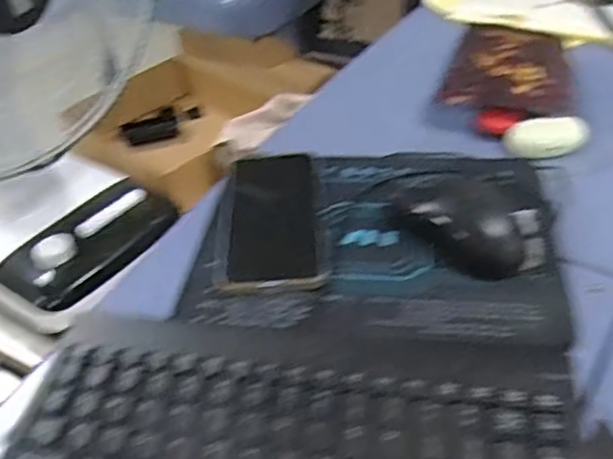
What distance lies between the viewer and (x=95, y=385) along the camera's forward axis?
0.37 metres

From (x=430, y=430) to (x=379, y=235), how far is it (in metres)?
0.18

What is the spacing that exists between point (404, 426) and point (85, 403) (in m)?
0.17

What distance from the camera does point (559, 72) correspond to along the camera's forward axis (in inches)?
25.69

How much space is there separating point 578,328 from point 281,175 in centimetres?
24.9

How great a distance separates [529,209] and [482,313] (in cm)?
10.3

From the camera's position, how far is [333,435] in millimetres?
339

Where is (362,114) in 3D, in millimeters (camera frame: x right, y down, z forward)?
(59, -122, 696)

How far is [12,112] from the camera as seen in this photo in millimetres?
858

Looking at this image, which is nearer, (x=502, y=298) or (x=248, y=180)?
(x=502, y=298)

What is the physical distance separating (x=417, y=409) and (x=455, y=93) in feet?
1.25

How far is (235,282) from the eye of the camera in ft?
1.49

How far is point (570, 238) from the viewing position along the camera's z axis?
0.47 metres

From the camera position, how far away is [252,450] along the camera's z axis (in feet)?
1.09

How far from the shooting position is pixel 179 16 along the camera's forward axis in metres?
1.41

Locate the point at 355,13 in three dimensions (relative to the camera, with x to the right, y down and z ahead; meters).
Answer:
(0.168, -0.747, 2.281)

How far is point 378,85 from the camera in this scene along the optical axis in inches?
28.30

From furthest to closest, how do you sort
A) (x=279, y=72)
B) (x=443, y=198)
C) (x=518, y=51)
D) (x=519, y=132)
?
(x=279, y=72) > (x=518, y=51) > (x=519, y=132) > (x=443, y=198)

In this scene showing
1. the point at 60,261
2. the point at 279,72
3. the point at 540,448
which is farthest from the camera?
the point at 279,72

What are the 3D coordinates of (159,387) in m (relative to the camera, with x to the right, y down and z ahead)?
(-0.082, 0.088, 0.364)

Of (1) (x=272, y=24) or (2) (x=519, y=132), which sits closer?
(2) (x=519, y=132)

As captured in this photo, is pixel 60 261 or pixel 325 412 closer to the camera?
pixel 325 412

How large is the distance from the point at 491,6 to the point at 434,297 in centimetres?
49.7
